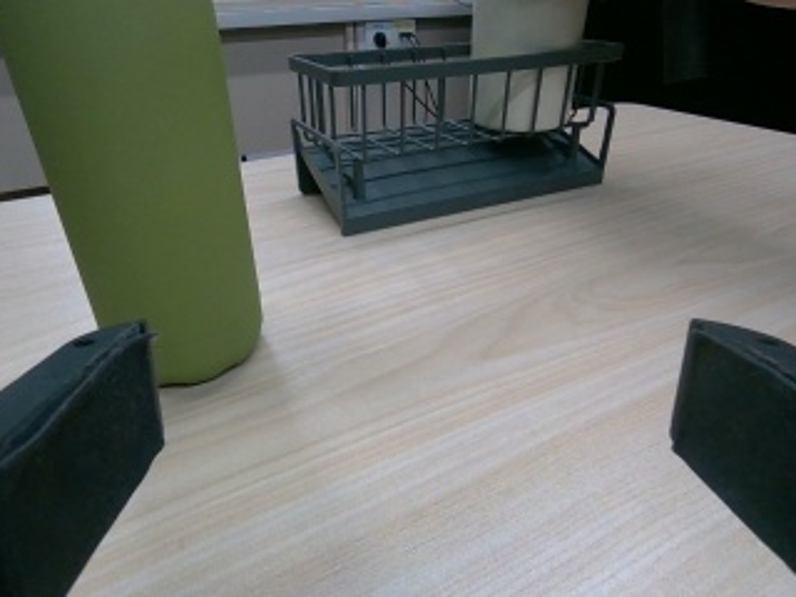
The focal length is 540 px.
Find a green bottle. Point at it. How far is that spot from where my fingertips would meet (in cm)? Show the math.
Where the fingertips would meet: at (418, 334), depth ≈ 11.4 cm
Green bottle: at (145, 187), depth ≈ 18.6 cm
Forward = object depth − fingertip depth = 18.6 − 11.4 = 7.2 cm
Right of the fingertips ≈ -8.8 cm
Down from the fingertips ≈ -4.6 cm
Total distance = √(forward² + right² + down²) = √(7.2² + (-8.8)² + (-4.6)²) = 12.3 cm
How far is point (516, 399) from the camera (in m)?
0.22
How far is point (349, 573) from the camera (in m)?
0.16
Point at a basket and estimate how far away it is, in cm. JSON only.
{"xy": [444, 138], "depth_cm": 43.6}
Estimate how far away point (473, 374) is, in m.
0.24
